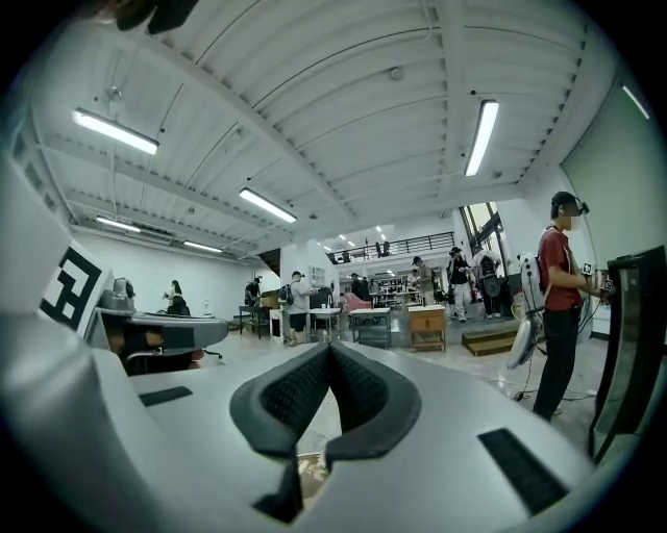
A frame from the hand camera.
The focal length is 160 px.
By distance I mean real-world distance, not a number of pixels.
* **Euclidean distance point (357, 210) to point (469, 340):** 330.9 cm.
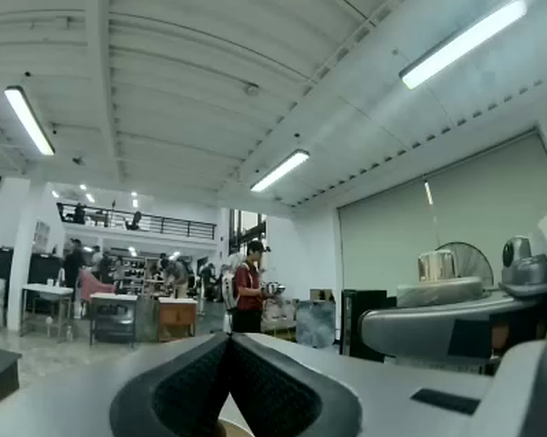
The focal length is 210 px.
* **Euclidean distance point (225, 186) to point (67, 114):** 279.9 cm.
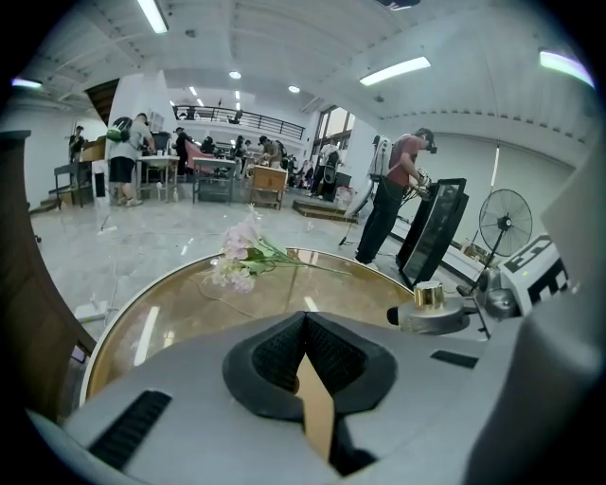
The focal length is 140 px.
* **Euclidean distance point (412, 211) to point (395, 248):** 121.6 cm.
